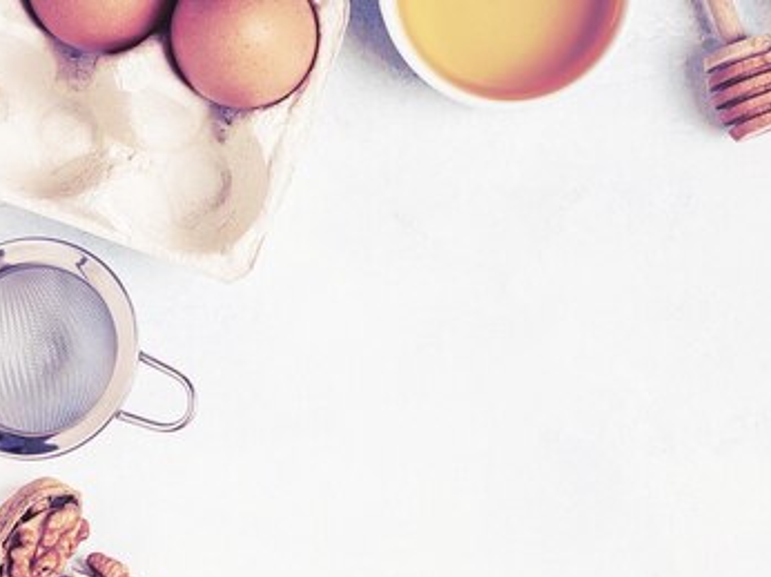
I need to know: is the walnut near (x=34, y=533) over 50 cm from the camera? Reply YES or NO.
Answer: YES.
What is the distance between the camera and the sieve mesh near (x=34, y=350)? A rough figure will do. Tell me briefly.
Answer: The depth of the sieve mesh near (x=34, y=350) is 74 cm.
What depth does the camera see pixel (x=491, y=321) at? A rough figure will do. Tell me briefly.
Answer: Looking through the camera, pixel (x=491, y=321) is about 76 cm away.
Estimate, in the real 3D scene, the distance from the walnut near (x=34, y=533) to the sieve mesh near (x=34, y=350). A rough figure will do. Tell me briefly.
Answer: The estimated distance from the sieve mesh near (x=34, y=350) to the walnut near (x=34, y=533) is 6 cm.
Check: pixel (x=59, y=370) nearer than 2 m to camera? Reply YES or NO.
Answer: YES.
